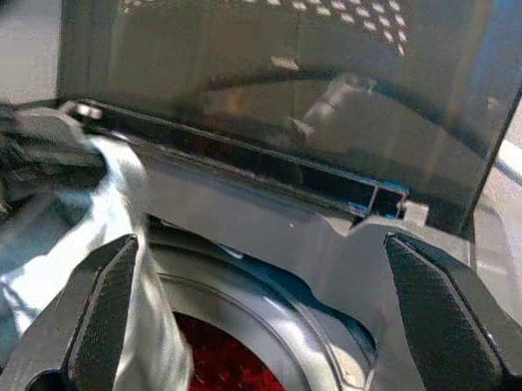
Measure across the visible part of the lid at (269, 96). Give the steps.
Actual span ≈ 43.7 cm
Edges: (60, 96), (519, 96)
Apparent span = 519 - 60 = 459 px
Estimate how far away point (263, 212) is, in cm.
34.9
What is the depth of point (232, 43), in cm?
36.8
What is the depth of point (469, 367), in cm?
7.4
